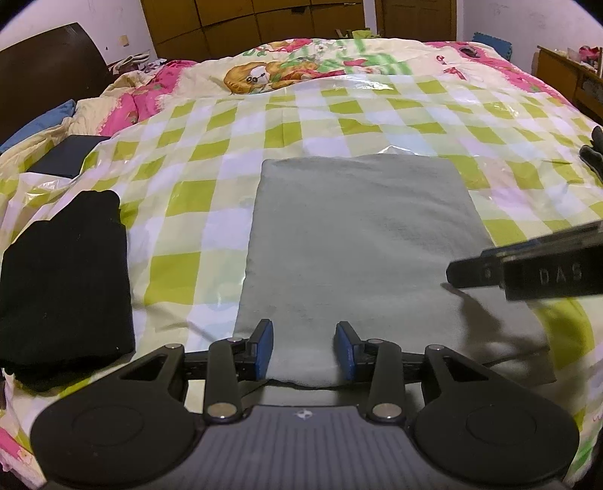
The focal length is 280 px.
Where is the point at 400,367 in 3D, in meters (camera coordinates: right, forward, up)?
(0.032, 0.082, -0.034)

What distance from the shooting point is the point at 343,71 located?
0.537 m

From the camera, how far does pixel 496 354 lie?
13.6 cm

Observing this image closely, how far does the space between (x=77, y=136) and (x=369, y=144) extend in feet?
2.519

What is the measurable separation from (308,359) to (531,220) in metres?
0.292

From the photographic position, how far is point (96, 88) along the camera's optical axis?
82.6 centimetres

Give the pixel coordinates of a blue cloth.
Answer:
(42,121)

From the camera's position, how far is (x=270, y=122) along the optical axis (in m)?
0.392

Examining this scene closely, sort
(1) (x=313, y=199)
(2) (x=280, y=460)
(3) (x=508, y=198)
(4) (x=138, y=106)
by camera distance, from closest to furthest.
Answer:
(2) (x=280, y=460) → (1) (x=313, y=199) → (3) (x=508, y=198) → (4) (x=138, y=106)

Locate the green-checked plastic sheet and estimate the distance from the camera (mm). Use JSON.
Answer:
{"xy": [211, 196], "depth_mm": 304}

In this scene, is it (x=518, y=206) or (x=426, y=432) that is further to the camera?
(x=518, y=206)

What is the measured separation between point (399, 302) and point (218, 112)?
1.563 feet

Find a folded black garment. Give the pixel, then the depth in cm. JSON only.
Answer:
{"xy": [64, 287], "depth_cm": 21.0}

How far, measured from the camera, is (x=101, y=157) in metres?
0.445

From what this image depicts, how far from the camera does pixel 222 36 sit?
1.581 meters

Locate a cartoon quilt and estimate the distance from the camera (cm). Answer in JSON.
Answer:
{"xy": [302, 64], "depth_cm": 62.3}

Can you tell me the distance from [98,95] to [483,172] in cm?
143.2

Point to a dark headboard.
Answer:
(49,64)

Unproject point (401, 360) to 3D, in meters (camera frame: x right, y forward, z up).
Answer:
(0.034, 0.088, -0.034)

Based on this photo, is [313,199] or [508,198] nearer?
[313,199]

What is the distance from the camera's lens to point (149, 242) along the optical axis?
272mm

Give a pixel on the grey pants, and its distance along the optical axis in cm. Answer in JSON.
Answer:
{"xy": [358, 234], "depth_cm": 19.4}

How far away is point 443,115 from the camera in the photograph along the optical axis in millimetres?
387
